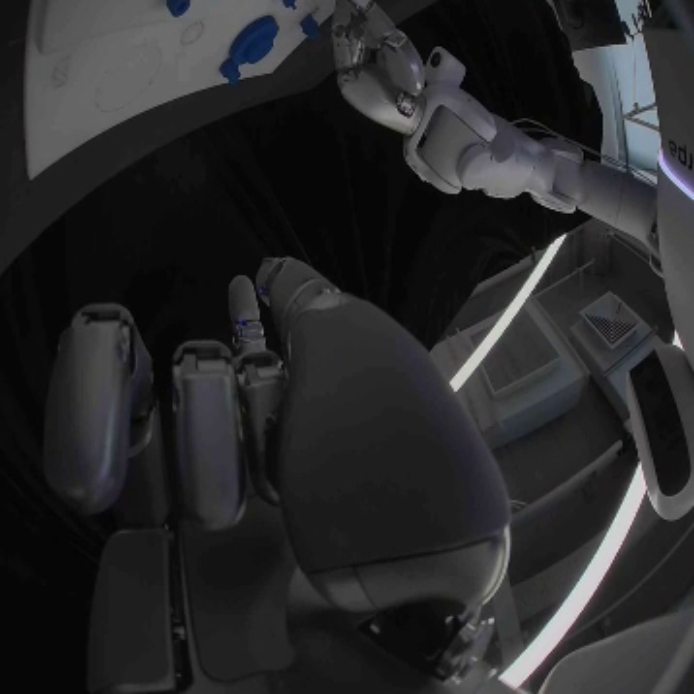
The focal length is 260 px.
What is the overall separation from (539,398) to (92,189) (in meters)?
2.888

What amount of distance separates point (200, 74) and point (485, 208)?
4.130 ft

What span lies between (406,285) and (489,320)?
6.044ft

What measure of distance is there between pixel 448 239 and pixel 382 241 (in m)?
0.335

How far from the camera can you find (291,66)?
387 millimetres

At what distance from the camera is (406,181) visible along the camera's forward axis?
941 millimetres

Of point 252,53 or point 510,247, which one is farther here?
point 510,247

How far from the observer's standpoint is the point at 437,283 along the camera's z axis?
1.216 metres

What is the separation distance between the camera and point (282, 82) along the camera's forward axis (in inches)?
16.86

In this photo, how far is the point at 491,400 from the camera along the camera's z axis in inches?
87.49

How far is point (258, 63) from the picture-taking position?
0.897 ft

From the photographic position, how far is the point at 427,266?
3.790 ft

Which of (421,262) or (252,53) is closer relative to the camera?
(252,53)

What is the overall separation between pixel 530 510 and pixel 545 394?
858 millimetres

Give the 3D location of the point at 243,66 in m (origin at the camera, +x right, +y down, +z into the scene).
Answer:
(-0.130, -0.304, 0.251)

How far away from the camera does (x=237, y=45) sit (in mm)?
188

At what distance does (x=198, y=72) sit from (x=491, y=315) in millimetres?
2948

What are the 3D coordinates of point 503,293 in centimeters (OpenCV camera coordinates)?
(178.7, -46.2, 267.9)

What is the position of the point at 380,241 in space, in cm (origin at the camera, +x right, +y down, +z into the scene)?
(14.5, -34.7, 103.6)

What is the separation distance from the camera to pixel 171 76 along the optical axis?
0.159m

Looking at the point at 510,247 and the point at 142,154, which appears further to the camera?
the point at 510,247
